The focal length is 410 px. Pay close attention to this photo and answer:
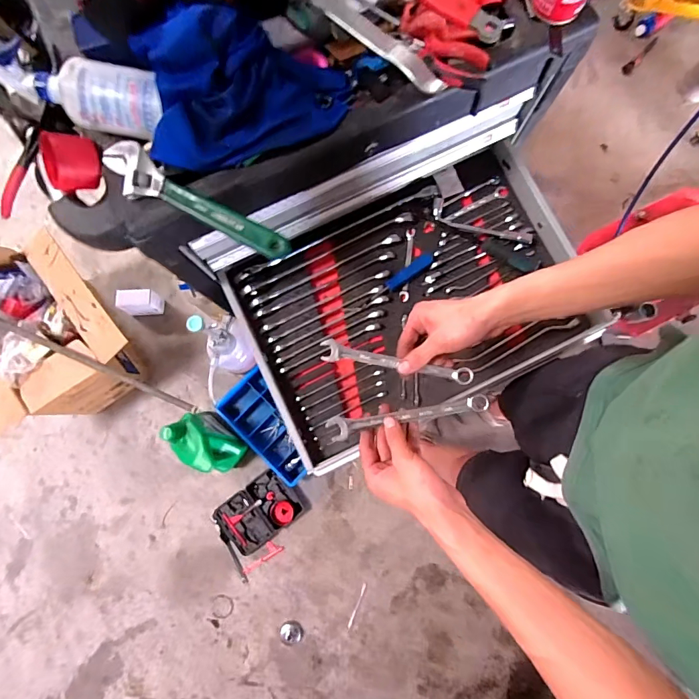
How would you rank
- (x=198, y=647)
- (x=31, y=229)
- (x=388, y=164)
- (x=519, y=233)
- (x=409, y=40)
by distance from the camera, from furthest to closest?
1. (x=31, y=229)
2. (x=198, y=647)
3. (x=519, y=233)
4. (x=388, y=164)
5. (x=409, y=40)

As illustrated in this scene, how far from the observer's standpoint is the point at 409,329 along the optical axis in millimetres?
500

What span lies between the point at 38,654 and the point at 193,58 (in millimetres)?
1849

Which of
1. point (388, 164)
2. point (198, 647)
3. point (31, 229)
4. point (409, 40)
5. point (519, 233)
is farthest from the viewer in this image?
point (31, 229)

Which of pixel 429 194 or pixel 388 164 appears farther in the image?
pixel 429 194

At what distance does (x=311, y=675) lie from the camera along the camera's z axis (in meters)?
1.358

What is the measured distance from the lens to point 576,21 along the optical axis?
549 millimetres

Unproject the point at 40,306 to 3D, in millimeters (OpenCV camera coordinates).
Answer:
(-972, -134, 1290)

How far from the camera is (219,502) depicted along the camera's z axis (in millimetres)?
1466

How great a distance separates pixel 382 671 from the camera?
139.2cm

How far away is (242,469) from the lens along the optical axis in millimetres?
1471

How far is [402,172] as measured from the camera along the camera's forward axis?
28.20 inches

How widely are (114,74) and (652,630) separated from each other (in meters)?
0.786

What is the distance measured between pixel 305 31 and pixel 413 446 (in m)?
0.499

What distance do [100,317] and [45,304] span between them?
231mm

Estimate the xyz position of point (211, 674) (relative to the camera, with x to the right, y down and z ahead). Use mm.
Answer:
(-463, 1089, 1373)

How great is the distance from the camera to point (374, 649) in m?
1.384

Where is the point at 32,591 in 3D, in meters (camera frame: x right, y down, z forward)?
(-1.093, 0.835, 1.414)

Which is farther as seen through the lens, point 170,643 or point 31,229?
point 31,229

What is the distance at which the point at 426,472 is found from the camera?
436mm

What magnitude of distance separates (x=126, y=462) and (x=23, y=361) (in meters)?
0.511

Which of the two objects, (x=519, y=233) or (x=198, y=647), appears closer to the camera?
(x=519, y=233)

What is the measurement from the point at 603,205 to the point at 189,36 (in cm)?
175.3
